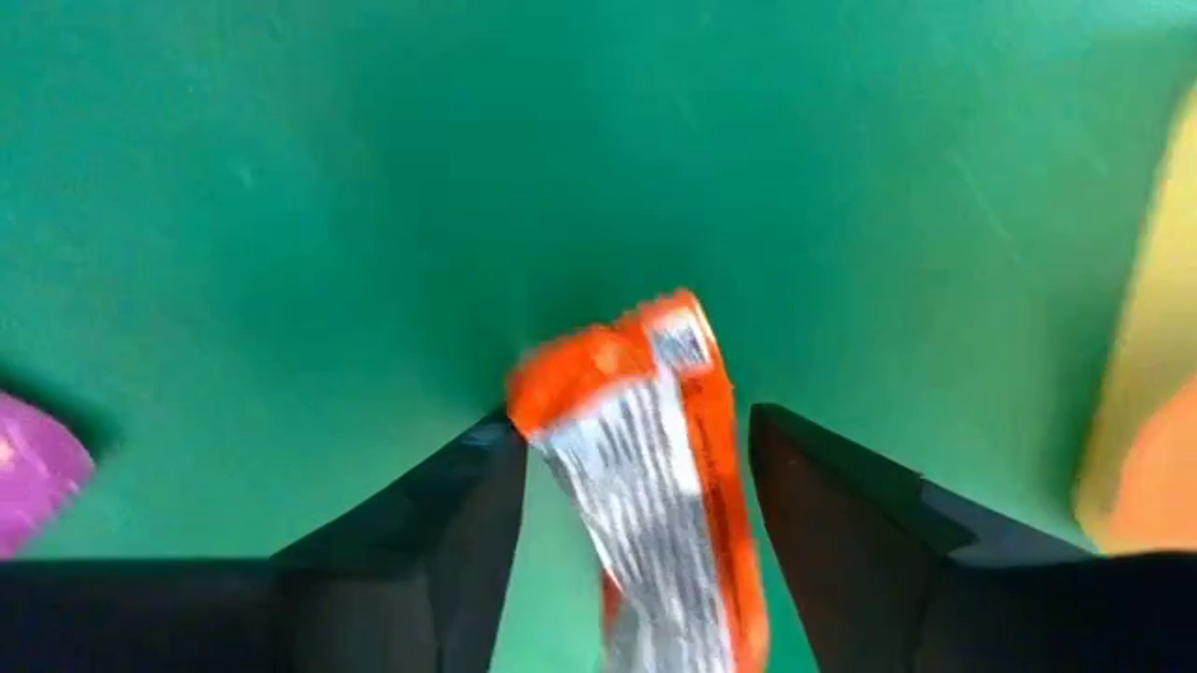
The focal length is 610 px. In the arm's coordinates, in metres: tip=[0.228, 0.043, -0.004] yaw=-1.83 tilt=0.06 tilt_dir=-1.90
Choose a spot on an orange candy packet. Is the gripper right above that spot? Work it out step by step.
Orange candy packet: at (644, 466)
Going straight down, the gripper lands at: (652, 437)
Error right in the picture ~ -0.004 m
Error up in the picture ~ 0.004 m
Picture right, in the arm's axes = (cos(yaw), sin(yaw)) = (cos(-1.83), sin(-1.83)) = (-0.256, -0.967)
Picture up, in the arm's axes = (-sin(yaw), cos(yaw)) = (0.967, -0.256)
Move = error right * picture right + error up * picture up = -0.004 * (-0.256, -0.967) + 0.004 * (0.967, -0.256) = (0.005, 0.003) m
Target = tip + move = (0.228, 0.043) + (0.005, 0.003) = (0.233, 0.046) m
Distance to move = sqrt(0.005**2 + 0.003**2) = 0.006 m
Lined up (within 0.02 m)? 0.006 < 0.02, so yes
